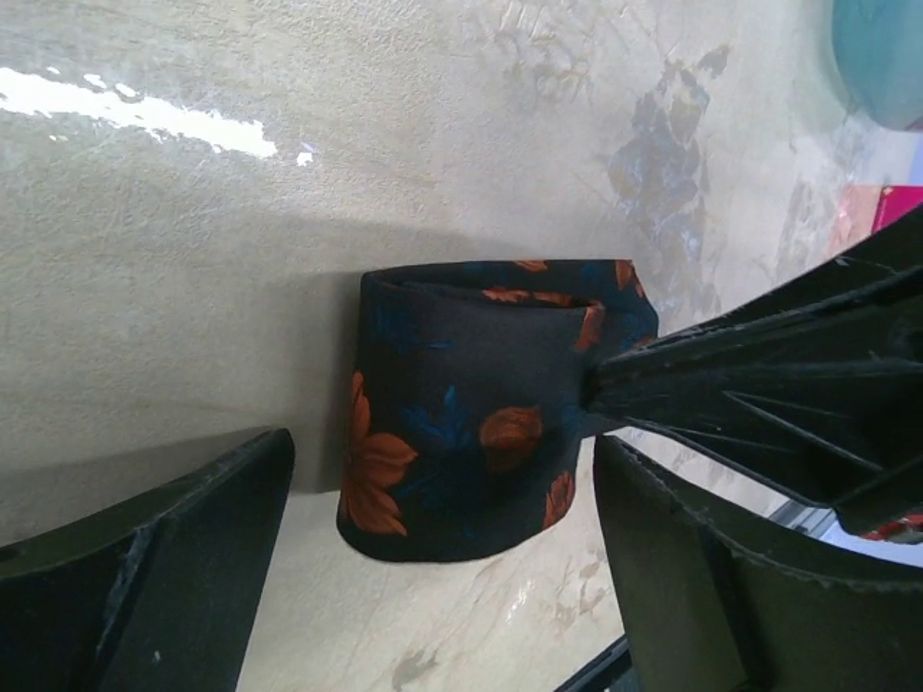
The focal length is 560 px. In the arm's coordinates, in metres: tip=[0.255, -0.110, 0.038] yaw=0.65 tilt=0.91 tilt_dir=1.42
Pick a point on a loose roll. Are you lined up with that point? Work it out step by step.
Loose roll: pixel (462, 418)
Going straight down, the gripper lands at: (439, 443)
Gap right in the image ≈ -0.002 m
Gap up in the image ≈ 0.010 m
Image right, in the arm's axes = (cos(yaw), sin(yaw)) = (cos(0.65), sin(0.65)) = (0.796, 0.605)
Image up, in the arm's axes = (-sin(yaw), cos(yaw)) = (-0.605, 0.796)
Move = gap right × image right + gap up × image up = -0.002 × (0.796, 0.605) + 0.010 × (-0.605, 0.796) = (-0.008, 0.007) m
Target = tip + move = (0.255, -0.110) + (-0.008, 0.007) = (0.247, -0.103) m
Distance to move = √((-0.008)² + 0.007²) = 0.011 m
Lined up (within 0.02 m)? 0.011 < 0.02, so yes
